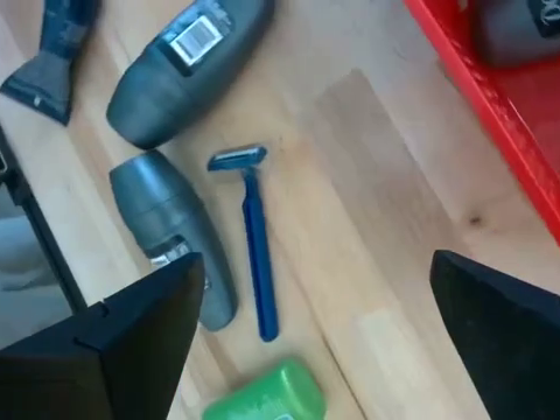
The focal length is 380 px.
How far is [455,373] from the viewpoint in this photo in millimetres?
191

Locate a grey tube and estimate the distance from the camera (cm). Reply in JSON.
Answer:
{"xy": [174, 231], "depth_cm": 21.4}

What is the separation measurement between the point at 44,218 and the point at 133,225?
155mm

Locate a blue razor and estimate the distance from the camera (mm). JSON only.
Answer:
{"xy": [254, 238], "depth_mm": 224}

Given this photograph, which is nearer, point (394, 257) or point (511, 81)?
point (511, 81)

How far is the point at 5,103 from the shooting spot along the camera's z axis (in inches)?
12.77

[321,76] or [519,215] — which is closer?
[519,215]

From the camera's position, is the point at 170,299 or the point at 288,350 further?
the point at 288,350

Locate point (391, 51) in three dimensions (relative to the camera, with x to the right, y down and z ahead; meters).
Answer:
(0.054, -0.077, 0.182)

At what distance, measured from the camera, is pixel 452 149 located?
0.580 feet

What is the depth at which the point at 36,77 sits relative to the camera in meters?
0.26

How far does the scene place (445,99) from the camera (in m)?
0.17

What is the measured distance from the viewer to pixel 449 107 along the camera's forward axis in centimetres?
17.4

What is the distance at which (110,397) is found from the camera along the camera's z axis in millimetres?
61

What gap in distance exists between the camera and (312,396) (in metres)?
0.22

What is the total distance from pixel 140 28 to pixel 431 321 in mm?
249

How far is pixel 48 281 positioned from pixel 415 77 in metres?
0.33

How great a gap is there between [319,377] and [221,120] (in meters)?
0.17

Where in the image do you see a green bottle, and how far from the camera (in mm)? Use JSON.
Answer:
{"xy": [271, 392], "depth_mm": 222}

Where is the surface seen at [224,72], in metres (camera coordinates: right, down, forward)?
(-0.029, -0.073, 0.203)
